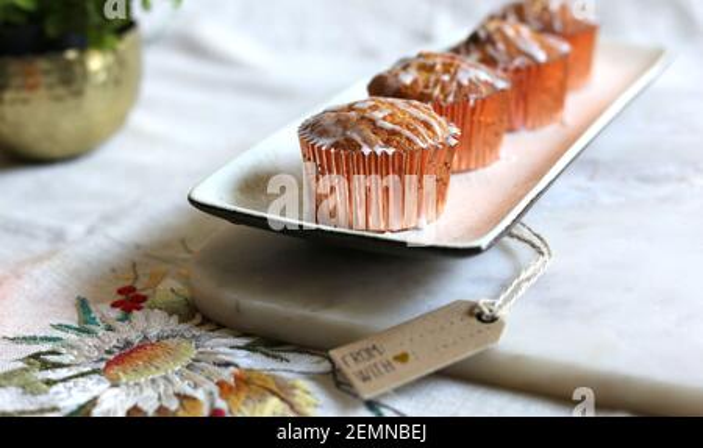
What is the longest measurement of the paper gift tag @ 416,348? A rough figure will do. Answer: approximately 7 cm
Would the iced cake in copper foil case @ 378,164 make it through a 5 cm-wide passage? True or false? Answer: false
Distance between the paper gift tag @ 416,348 and the rectangular white ceramic tray @ 471,192 please
A rough figure will do. Answer: approximately 14 cm
